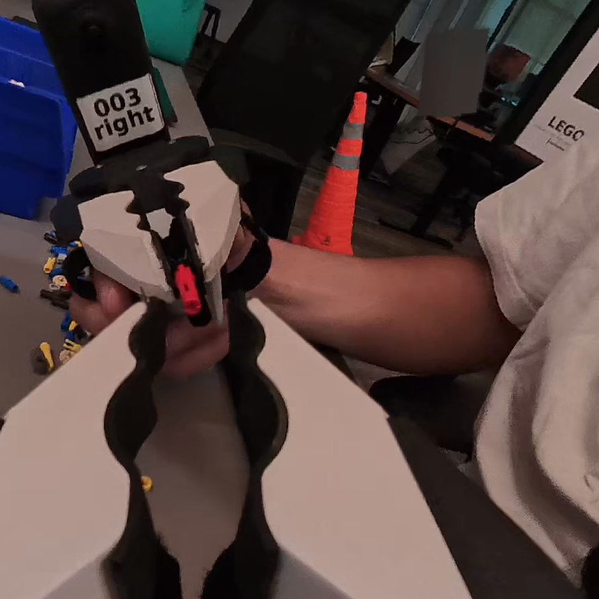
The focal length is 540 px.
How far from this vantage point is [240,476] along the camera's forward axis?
294mm

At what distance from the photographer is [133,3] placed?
9.93 inches

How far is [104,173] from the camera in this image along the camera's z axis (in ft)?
0.864

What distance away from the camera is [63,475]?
7.5 centimetres

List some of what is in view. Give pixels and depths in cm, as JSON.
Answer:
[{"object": "red pin", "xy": [189, 281], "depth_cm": 16.1}]

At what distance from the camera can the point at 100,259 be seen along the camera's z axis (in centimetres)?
19.5

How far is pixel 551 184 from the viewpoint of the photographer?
0.432 meters
